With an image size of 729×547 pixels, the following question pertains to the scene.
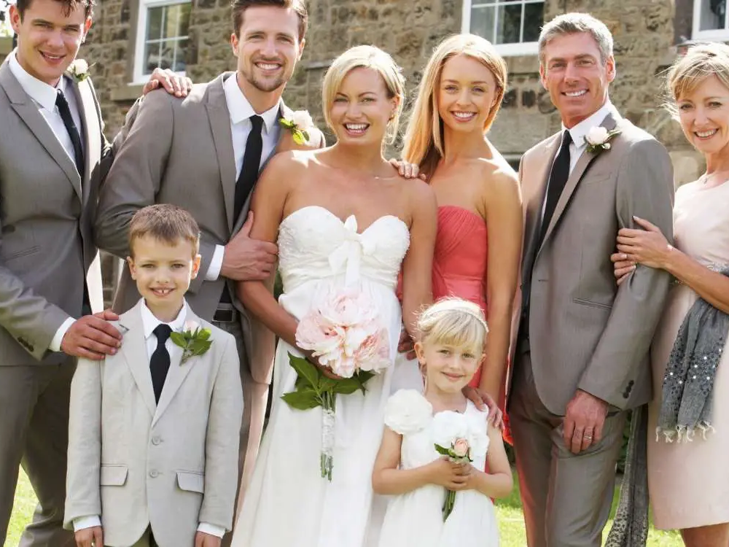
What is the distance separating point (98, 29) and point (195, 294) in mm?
9856

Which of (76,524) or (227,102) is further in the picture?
(227,102)

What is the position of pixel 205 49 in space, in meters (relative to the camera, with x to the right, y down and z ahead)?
(-1.84, -2.61, 12.10)

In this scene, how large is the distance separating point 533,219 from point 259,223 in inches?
47.3

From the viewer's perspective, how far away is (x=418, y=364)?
4.25 meters

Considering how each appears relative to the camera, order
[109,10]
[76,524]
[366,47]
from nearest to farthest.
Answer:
[76,524] → [366,47] → [109,10]

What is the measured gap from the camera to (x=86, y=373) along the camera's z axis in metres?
3.79

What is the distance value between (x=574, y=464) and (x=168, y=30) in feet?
32.5

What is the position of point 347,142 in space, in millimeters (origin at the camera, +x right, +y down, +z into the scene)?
(-71, -541, 4301)

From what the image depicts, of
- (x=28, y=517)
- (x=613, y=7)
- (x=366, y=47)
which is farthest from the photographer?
(x=613, y=7)

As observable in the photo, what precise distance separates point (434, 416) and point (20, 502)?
448 cm

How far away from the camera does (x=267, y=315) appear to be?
167 inches

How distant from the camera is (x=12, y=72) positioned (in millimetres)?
4252

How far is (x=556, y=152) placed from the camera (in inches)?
180

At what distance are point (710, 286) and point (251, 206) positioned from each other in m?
1.92

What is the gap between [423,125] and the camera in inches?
182

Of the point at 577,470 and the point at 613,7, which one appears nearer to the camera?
the point at 577,470

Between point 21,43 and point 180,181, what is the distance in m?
0.84

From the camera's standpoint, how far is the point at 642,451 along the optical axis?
453cm

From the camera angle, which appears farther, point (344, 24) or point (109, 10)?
point (109, 10)

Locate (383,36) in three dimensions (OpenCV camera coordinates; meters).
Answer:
(0.20, -2.49, 10.92)

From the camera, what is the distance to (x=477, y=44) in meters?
4.40

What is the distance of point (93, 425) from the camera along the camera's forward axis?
375cm
